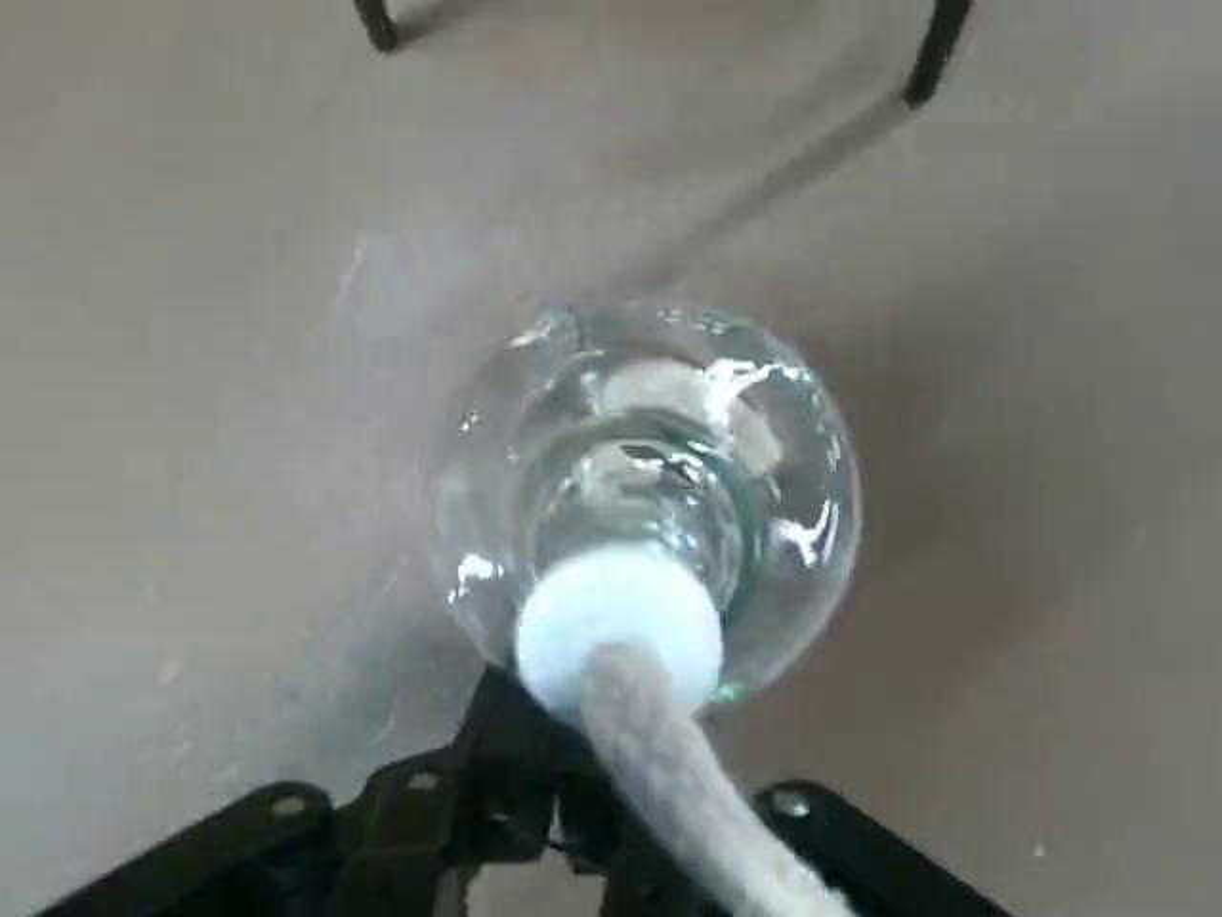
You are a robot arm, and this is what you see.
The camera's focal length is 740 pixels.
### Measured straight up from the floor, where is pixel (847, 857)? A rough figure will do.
4 inches

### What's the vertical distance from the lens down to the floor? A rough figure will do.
7 inches

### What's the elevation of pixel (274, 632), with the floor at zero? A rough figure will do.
0 inches

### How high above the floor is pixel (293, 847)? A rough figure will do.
4 inches

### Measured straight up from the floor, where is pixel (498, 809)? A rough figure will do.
3 inches

